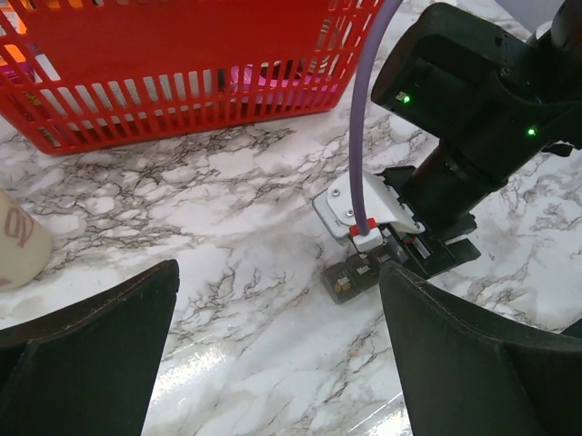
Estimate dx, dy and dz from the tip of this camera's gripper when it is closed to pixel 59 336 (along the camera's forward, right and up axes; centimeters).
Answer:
(-7.6, -4.2, -0.5)

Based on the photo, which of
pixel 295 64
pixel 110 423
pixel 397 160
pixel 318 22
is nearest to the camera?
pixel 110 423

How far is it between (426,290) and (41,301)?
0.38 m

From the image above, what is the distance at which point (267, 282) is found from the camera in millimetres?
387

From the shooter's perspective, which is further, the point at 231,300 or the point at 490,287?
the point at 490,287

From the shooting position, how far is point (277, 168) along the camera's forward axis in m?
0.46

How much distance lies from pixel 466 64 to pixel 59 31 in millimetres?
306

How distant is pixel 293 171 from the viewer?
1.503 feet

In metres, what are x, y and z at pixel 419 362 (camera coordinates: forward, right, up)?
(0.103, 0.037, -0.041)

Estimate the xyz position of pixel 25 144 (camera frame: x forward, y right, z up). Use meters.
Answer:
(0.423, -0.322, 0.093)

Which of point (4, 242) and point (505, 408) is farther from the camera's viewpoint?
point (4, 242)

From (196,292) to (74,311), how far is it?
0.29 meters

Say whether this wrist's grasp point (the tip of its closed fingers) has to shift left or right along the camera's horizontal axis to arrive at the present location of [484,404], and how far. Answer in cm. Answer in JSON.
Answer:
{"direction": "right", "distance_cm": 4.4}

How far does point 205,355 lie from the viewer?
34.5cm

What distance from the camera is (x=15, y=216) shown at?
30.3 centimetres

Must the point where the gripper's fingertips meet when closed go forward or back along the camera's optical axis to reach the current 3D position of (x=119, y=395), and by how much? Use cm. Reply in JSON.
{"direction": "back", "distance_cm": 5.1}

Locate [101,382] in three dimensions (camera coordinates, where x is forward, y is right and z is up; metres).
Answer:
(0.089, -0.048, -0.040)

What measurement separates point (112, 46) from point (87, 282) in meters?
0.23

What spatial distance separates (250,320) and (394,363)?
0.508 feet

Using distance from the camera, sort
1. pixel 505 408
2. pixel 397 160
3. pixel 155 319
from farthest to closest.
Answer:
pixel 397 160 → pixel 155 319 → pixel 505 408

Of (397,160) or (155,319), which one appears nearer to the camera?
(155,319)

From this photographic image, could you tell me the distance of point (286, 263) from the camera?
399mm

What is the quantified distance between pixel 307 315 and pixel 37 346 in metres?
0.33

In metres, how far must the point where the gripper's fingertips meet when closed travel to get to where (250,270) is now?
0.25

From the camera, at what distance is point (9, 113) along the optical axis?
13.28 inches

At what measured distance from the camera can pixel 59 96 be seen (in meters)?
0.34

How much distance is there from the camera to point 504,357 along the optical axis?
6.2 cm
